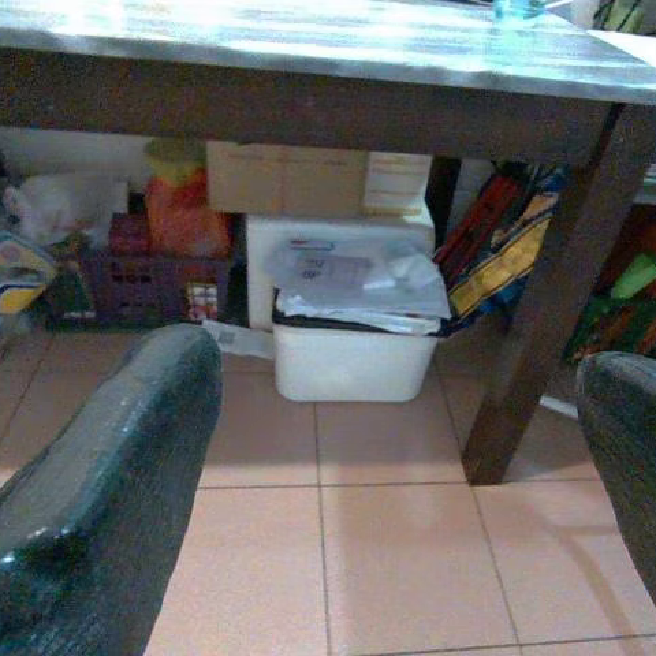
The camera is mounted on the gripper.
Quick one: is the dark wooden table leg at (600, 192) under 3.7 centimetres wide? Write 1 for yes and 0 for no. 0
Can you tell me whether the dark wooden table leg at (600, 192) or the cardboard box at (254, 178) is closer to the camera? the dark wooden table leg
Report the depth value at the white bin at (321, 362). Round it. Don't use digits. one hundred three centimetres
